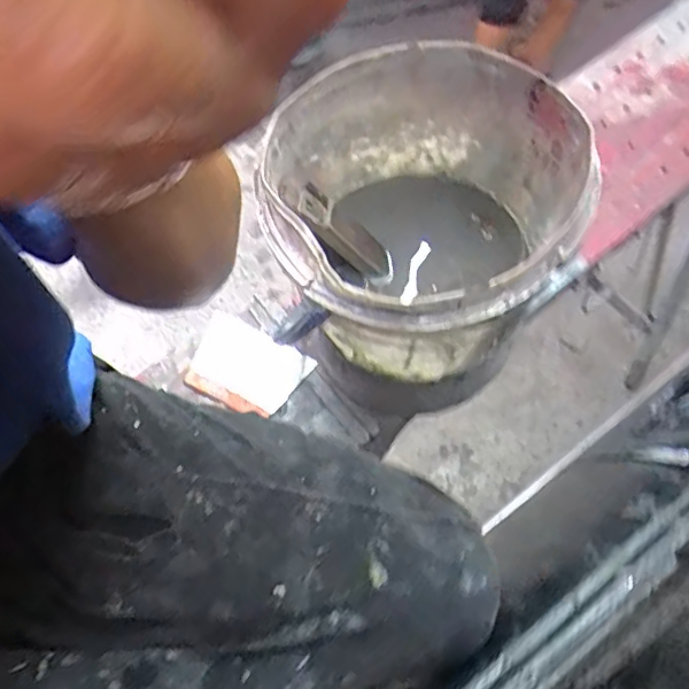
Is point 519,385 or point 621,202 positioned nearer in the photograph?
point 621,202

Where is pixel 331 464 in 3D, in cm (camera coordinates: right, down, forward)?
(-1.0, 8.9, 47.7)

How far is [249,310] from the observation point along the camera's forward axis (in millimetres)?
837

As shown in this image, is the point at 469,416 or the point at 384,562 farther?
the point at 469,416

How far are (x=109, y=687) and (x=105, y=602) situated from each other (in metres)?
0.052

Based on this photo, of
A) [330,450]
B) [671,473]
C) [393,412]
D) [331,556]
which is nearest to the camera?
[331,556]

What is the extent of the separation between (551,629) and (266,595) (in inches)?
8.41

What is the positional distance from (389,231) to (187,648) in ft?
1.879

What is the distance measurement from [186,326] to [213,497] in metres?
1.495

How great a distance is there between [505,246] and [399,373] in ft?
0.611

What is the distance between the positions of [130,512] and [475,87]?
49.2 centimetres

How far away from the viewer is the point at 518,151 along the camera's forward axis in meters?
0.634

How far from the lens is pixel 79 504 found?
427mm

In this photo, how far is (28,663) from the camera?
416 mm

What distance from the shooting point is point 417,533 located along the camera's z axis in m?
0.460

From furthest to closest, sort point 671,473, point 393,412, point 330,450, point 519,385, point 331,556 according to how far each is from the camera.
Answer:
point 519,385
point 393,412
point 671,473
point 330,450
point 331,556

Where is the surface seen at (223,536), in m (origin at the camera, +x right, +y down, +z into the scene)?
(-0.081, 0.128, 0.428)

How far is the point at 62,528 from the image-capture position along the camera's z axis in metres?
0.425

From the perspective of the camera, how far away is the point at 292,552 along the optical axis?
1.408 ft

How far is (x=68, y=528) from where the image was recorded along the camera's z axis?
0.425 meters

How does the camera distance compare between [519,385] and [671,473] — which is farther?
[519,385]

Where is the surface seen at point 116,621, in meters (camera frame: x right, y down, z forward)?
(-0.152, 0.184, 0.426)

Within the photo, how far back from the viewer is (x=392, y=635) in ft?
1.433
